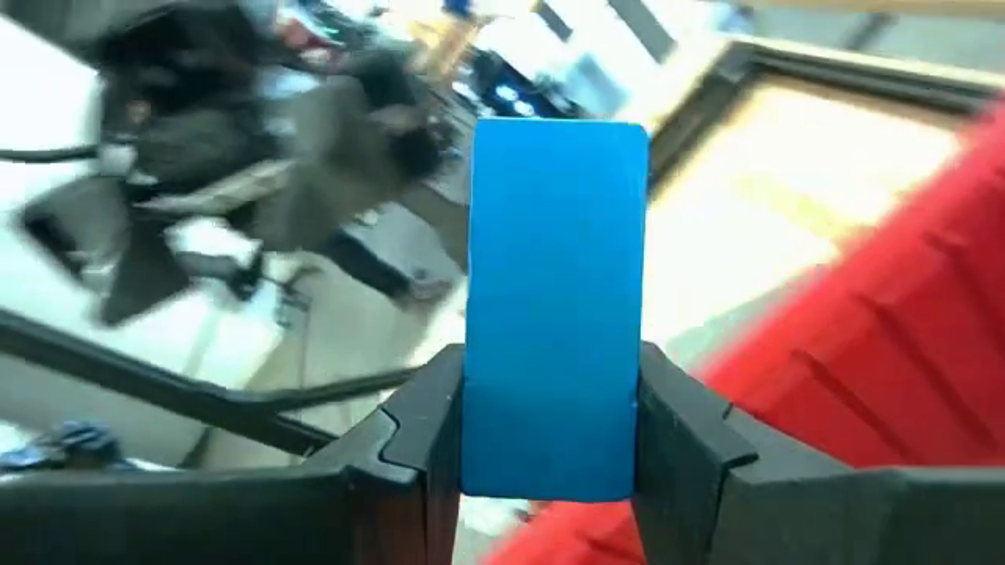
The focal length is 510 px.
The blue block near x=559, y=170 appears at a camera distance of 83 mm.
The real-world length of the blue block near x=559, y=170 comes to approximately 64 mm.
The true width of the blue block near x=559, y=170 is 28 mm.
